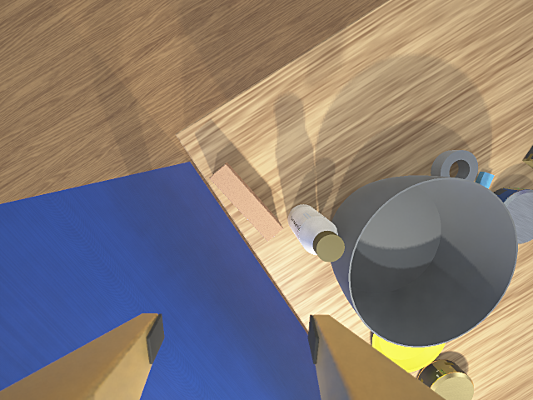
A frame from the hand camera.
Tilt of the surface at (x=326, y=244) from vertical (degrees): 90°
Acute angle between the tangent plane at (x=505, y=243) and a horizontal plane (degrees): 89°
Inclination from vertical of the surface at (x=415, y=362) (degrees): 56°
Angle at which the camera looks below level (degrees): 77°
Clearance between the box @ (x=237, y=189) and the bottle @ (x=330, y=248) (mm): 14 mm
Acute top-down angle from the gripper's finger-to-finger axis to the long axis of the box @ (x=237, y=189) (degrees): 48°
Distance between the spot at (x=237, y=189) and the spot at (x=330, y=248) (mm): 128 mm
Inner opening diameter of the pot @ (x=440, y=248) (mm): 204 mm
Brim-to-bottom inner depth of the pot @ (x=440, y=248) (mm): 99 mm
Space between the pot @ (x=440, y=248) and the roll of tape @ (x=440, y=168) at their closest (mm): 14 mm
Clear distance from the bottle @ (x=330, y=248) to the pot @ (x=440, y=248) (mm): 9 mm
